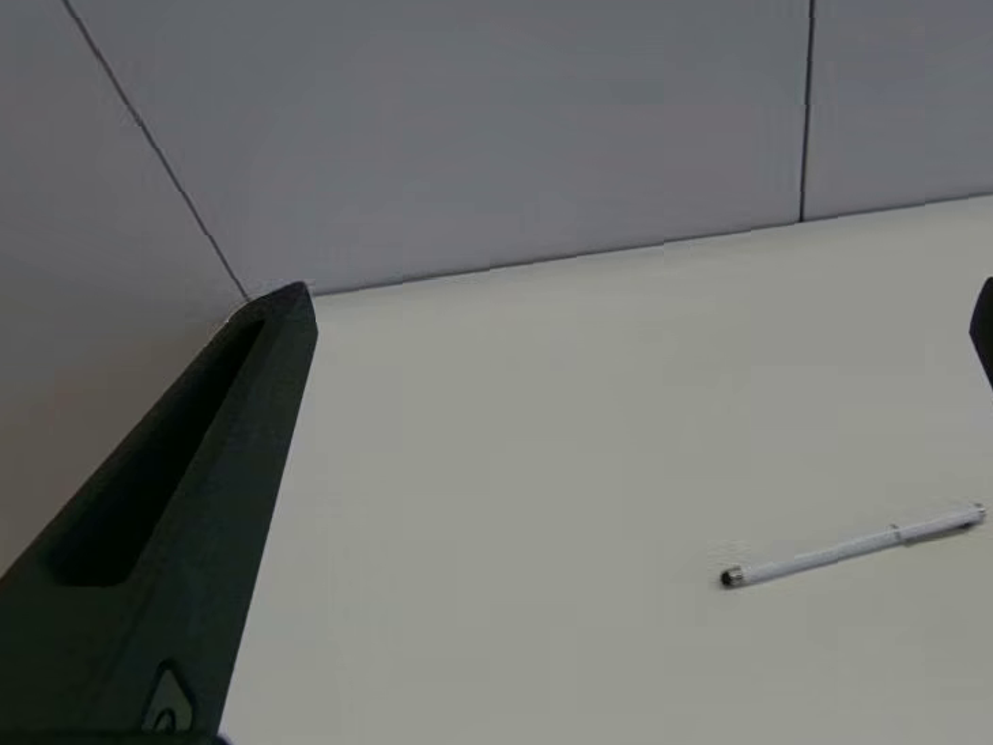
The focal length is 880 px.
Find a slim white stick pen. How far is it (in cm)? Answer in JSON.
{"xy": [743, 575], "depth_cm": 44.2}
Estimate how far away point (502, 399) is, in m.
0.548
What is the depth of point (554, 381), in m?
0.550
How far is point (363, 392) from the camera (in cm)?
56.8
